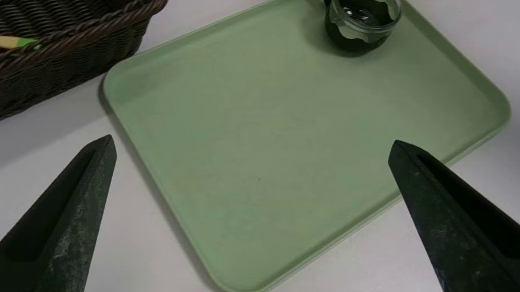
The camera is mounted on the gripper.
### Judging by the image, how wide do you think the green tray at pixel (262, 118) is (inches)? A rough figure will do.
I'd put it at 11 in.

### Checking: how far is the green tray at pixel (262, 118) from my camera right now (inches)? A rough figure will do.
About 15 in from the camera.

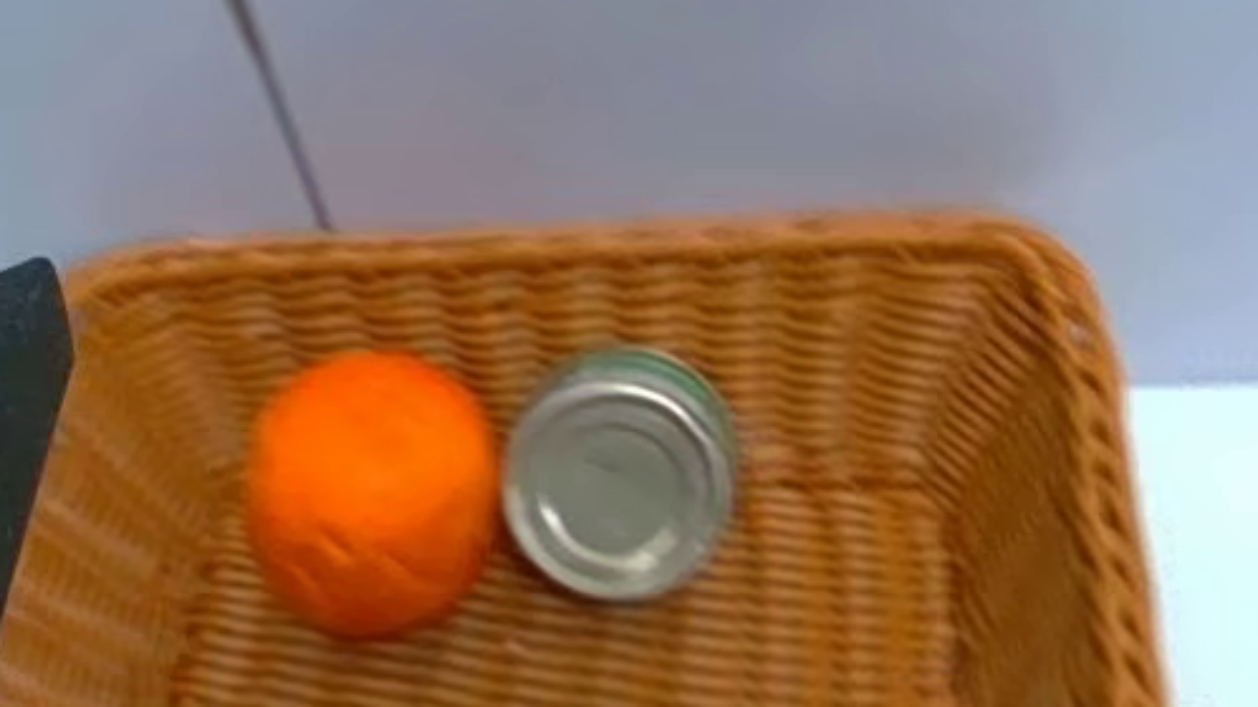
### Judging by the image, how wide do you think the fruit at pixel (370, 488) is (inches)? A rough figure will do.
I'd put it at 3 in.

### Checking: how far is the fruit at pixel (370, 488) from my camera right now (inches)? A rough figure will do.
About 17 in from the camera.

